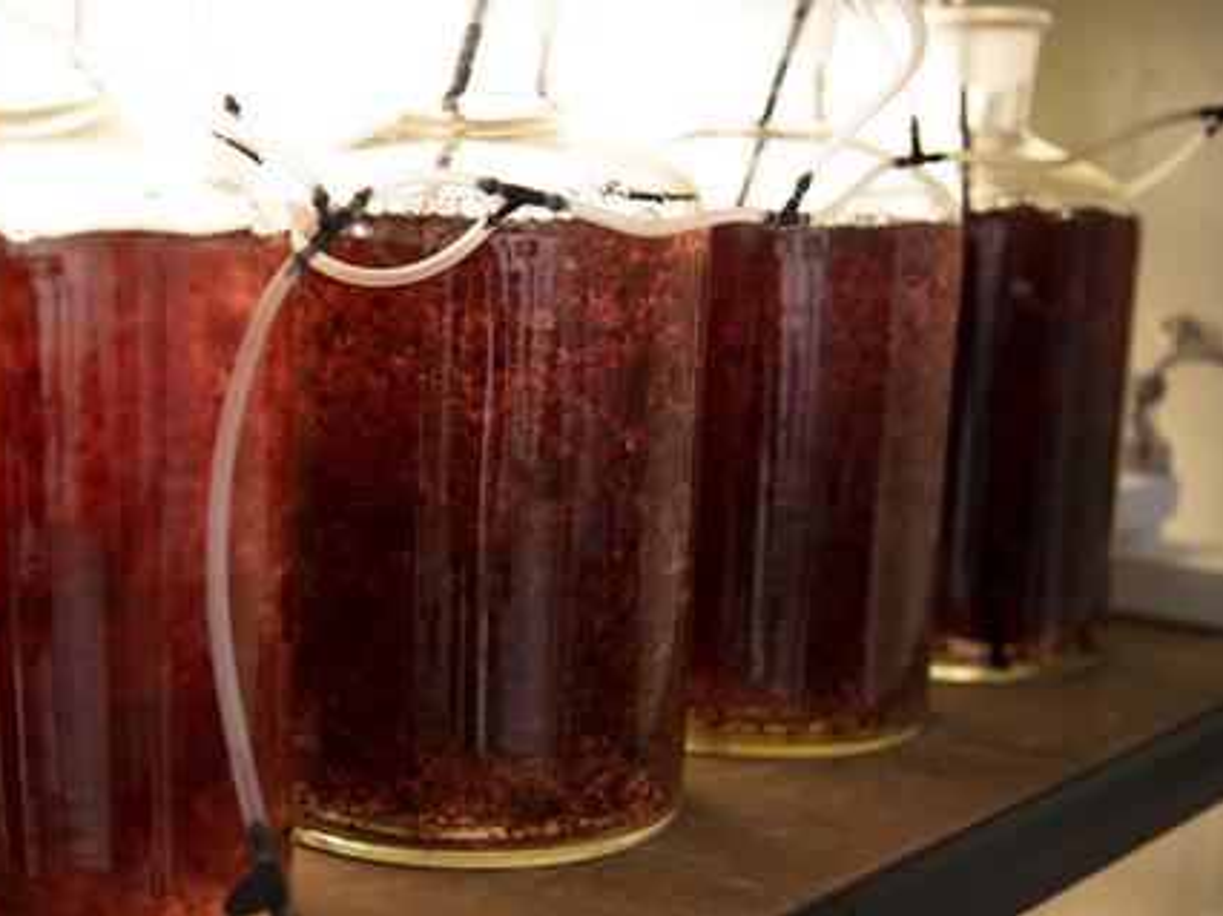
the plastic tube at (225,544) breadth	10 mm
